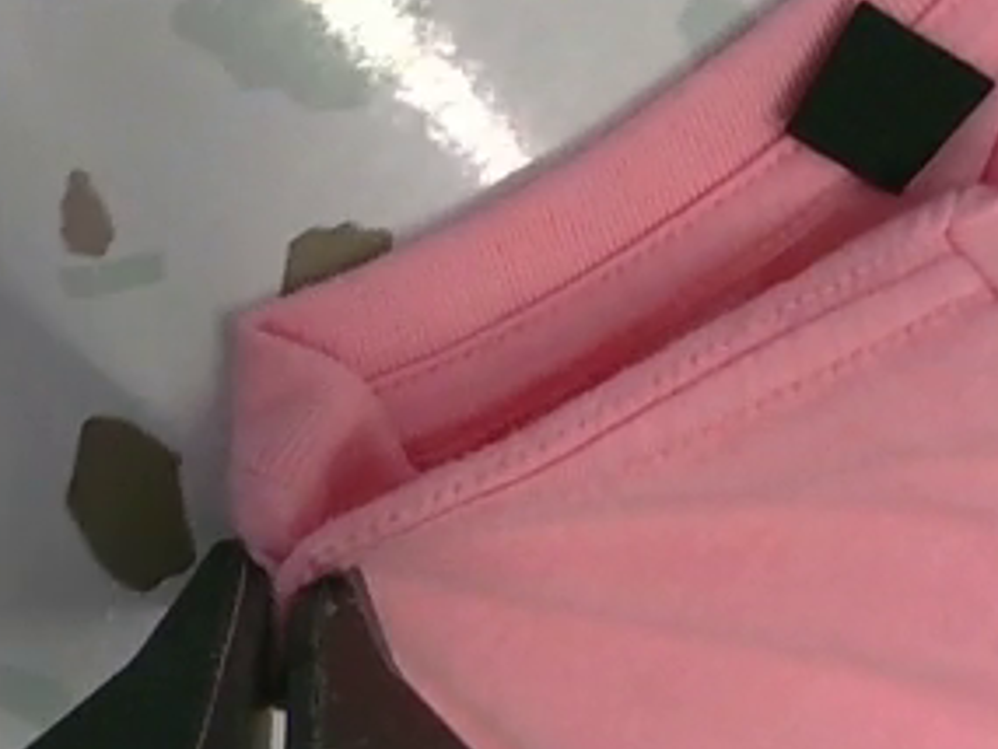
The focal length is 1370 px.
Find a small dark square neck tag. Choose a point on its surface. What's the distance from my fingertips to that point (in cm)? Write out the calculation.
Where the fingertips would meet: pixel (283, 576), depth ≈ 14.8 cm
Small dark square neck tag: pixel (884, 96), depth ≈ 14.7 cm
Ahead = object depth − fingertip depth = 14.7 − 14.8 = -0.1 cm
Right of the fingertips ≈ 6.5 cm
Down from the fingertips ≈ -5.2 cm
Distance = √(ahead² + right² + down²) = √((-0.1)² + 6.5² + (-5.2)²) = 8.3 cm
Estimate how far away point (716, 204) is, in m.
0.148
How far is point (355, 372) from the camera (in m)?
0.144
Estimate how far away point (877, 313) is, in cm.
15.3
